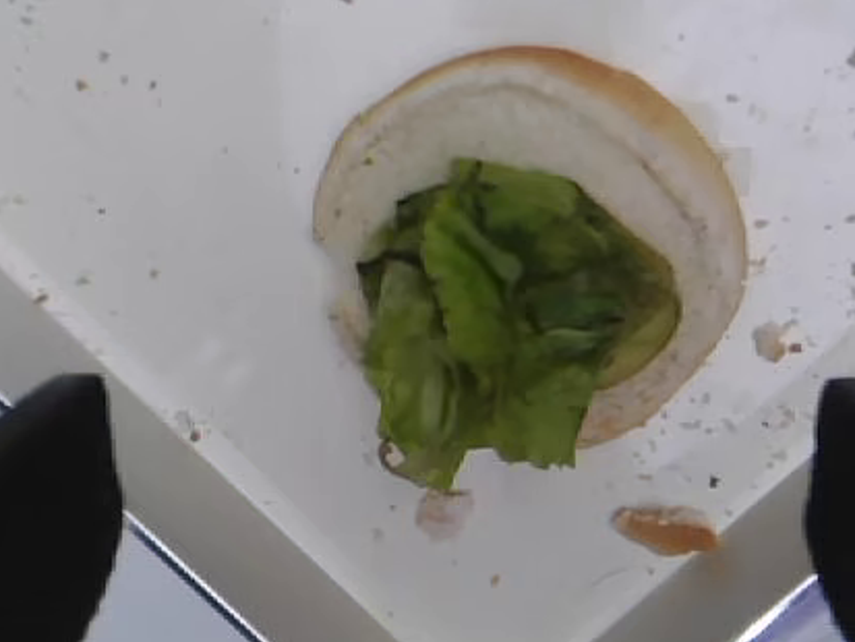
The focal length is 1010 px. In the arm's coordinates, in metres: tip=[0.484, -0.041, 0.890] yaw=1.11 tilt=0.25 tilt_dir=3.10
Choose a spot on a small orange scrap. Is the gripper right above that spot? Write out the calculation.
Small orange scrap: at (663, 533)
Spot straight below the gripper: (501, 292)
Error right in the picture ≈ 0.036 m
Error up in the picture ≈ -0.067 m
Picture right, in the arm's axes = (cos(yaw), sin(yaw)) = (cos(1.11), sin(1.11)) = (0.445, 0.896)
Picture up, in the arm's axes = (-sin(yaw), cos(yaw)) = (-0.896, 0.445)
Move = error right * picture right + error up * picture up = 0.036 * (0.445, 0.896) + (-0.067) * (-0.896, 0.445) = (0.076, 0.002) m
Goal = tip + move = (0.484, -0.041) + (0.076, 0.002) = (0.560, -0.039) m
Distance to move = sqrt(0.076^2 + 0.002^2) = 0.076 m
Lined up (within 0.02 m)? 0.076 >= 0.02, so no
